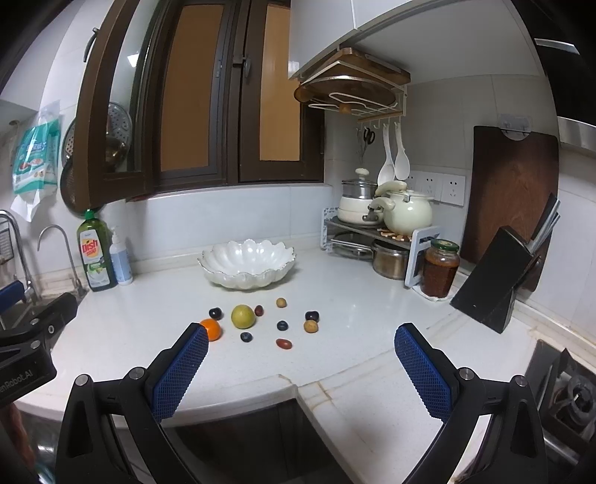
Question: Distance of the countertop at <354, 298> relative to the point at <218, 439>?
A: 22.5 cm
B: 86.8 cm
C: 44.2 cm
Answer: C

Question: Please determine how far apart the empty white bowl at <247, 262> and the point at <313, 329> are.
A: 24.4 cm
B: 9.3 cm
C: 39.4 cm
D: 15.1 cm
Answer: C

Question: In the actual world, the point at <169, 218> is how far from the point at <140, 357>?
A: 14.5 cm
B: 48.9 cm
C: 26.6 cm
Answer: B

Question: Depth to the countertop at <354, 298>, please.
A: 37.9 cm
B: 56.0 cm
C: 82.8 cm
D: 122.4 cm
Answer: B

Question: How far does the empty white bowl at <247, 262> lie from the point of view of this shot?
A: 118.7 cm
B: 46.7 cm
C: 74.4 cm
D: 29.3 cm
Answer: C

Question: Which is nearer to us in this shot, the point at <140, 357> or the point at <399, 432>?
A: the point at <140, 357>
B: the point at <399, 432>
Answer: B

